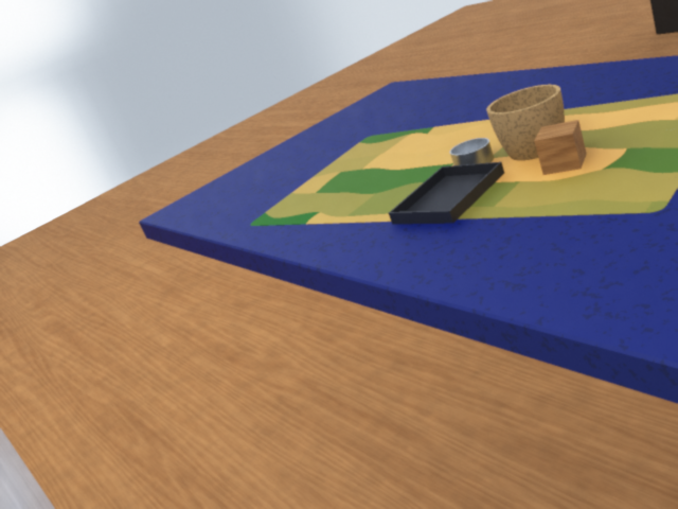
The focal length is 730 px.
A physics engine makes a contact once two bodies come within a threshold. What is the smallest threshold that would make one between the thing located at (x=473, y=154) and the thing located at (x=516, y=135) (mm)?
10

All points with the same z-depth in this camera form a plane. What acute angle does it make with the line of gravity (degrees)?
22

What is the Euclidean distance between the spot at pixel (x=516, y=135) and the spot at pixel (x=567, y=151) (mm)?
65

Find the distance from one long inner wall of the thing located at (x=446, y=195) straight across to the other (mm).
67

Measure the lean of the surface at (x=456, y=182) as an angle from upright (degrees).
90

